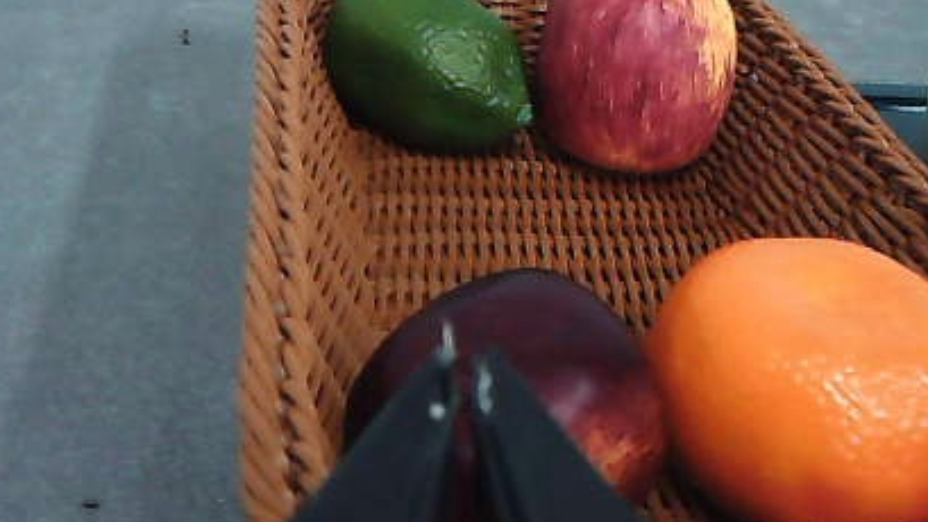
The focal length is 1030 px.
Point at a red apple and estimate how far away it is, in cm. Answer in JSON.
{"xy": [638, 55], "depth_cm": 34.0}
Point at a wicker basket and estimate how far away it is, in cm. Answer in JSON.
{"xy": [366, 228], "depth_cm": 33.4}
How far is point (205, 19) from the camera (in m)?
0.47
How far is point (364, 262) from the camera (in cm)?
31.2
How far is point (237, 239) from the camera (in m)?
0.34
